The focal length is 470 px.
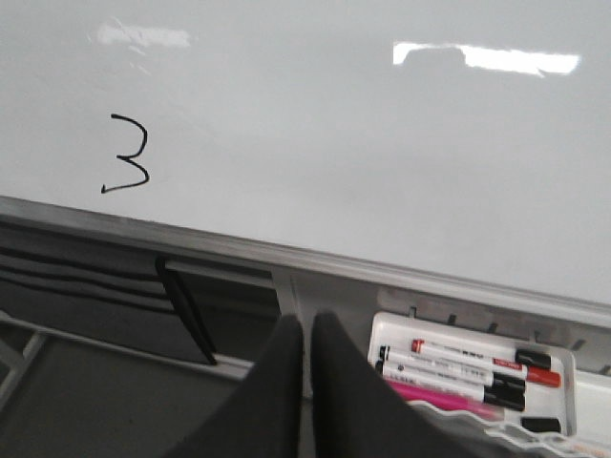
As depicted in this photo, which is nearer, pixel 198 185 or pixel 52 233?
pixel 198 185

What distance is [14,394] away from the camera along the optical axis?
3.989ft

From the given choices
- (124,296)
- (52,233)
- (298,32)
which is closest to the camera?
(298,32)

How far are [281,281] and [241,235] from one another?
0.107m

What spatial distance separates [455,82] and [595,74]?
8.5 cm

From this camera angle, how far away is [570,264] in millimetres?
348

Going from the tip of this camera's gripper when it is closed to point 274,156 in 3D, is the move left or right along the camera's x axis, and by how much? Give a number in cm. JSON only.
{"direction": "left", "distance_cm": 2.9}

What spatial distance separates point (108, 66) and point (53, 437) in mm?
1109

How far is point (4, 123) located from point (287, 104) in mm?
274

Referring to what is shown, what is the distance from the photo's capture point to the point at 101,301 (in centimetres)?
66.0

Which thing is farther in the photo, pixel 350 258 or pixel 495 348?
pixel 495 348

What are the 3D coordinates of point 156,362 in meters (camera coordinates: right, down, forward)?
(-0.406, 0.379, 1.246)

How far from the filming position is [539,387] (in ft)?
1.549

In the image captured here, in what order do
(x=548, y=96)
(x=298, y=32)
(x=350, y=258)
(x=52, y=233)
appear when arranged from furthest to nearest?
1. (x=52, y=233)
2. (x=350, y=258)
3. (x=298, y=32)
4. (x=548, y=96)

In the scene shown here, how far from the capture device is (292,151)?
0.373 metres

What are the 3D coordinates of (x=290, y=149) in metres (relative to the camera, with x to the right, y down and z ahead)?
(-0.015, -0.056, 0.373)

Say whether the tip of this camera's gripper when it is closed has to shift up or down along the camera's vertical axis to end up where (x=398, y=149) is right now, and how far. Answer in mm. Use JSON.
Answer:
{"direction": "up", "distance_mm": 84}

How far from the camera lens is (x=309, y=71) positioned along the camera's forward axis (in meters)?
0.348

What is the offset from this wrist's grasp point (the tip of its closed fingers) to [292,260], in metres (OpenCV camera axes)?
(-0.015, 0.004, 0.283)

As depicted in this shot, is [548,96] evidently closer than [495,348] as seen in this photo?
Yes

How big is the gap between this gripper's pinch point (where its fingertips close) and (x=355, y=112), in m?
0.260

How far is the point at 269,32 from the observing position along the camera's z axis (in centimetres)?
34.6

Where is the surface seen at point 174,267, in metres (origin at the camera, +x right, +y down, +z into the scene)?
(-0.158, 0.057, 0.547)

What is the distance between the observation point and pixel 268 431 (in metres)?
0.067

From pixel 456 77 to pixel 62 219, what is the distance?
14.65 inches

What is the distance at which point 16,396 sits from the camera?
1216 mm

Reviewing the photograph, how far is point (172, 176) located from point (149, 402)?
3.185 feet
